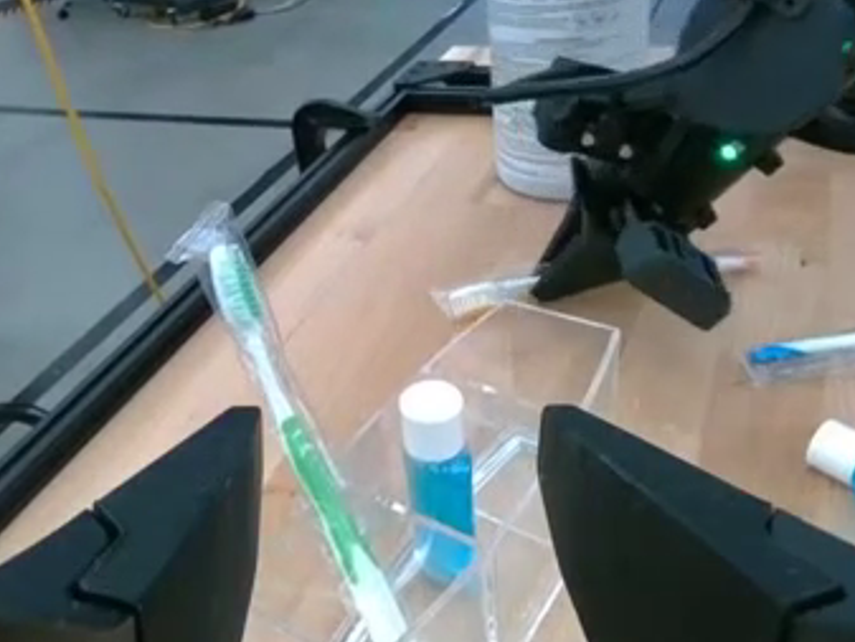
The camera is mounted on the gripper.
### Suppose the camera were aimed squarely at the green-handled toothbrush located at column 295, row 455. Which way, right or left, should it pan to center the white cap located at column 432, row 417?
Right.

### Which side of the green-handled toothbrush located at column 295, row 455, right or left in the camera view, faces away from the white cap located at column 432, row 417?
Left.

